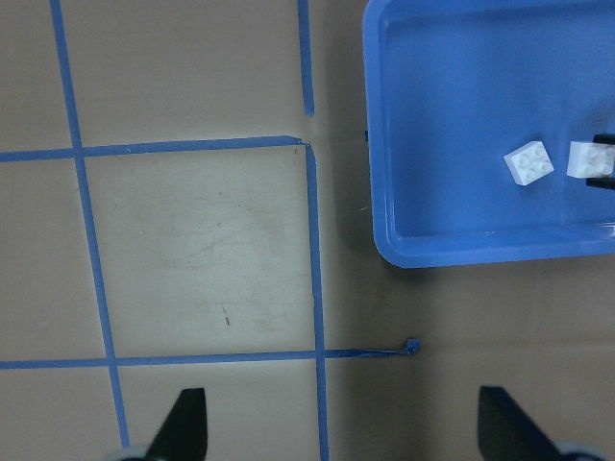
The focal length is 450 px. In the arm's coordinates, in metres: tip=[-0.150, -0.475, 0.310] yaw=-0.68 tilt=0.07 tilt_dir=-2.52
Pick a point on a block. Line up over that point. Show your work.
Block: pixel (528, 162)
Where the gripper would land: (329, 232)
Error right in the image ≈ 0.194 m
Error up in the image ≈ 0.069 m
Image right, in the arm's axes = (cos(yaw), sin(yaw)) = (cos(-0.68), sin(-0.68)) = (0.778, -0.629)
Image up, in the arm's axes = (-sin(yaw), cos(yaw)) = (0.629, 0.778)
Move = error right · image right + error up · image up = 0.194 · (0.778, -0.629) + 0.069 · (0.629, 0.778) = (0.194, -0.068) m
Goal = tip + move = (-0.150, -0.475) + (0.194, -0.068) = (0.044, -0.543) m
Distance to move = √(0.194² + (-0.068)²) = 0.206 m
Lined up before the move (within 0.02 m)? 0.206 ≥ 0.02, so no
